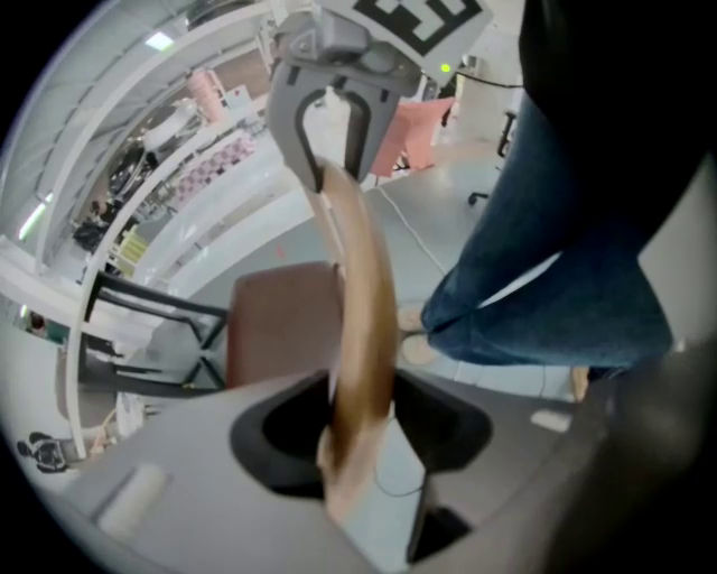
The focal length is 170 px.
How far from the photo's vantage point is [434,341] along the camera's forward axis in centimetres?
64.9

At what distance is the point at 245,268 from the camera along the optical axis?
95.7cm

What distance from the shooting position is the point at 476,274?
0.329m

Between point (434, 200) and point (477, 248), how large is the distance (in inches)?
34.66

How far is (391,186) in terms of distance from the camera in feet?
3.441

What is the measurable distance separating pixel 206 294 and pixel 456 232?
65.97 inches

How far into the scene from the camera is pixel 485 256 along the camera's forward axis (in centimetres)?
28.0

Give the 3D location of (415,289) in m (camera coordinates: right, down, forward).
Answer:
(0.282, 0.017, 0.826)

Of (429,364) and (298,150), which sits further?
(429,364)

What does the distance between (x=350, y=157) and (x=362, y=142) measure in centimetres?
2.2

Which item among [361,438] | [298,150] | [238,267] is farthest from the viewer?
[238,267]

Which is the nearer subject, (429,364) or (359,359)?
(359,359)

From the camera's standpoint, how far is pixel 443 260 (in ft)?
2.776

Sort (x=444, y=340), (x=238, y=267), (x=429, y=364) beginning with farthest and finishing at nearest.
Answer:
(x=238, y=267)
(x=429, y=364)
(x=444, y=340)

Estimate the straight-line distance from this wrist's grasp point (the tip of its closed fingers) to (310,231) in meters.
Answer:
1.019

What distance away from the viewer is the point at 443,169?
1.111 m

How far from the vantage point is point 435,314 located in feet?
1.977

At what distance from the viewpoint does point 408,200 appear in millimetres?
993

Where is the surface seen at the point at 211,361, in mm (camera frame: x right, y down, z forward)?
(-916, 465, 788)

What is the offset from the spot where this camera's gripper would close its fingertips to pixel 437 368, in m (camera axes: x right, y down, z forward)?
(0.354, 0.327, 0.584)

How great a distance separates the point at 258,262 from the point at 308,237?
361 millimetres

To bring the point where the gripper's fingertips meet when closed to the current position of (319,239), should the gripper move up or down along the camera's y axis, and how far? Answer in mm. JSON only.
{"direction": "up", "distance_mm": 336}

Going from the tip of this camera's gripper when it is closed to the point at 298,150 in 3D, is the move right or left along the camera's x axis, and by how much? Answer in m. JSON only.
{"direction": "left", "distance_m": 0.055}

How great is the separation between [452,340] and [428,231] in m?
0.646

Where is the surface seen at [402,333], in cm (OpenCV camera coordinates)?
(21.2, 23.1, 79.1)

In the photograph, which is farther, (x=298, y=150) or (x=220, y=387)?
(x=220, y=387)

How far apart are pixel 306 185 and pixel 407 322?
2.494ft
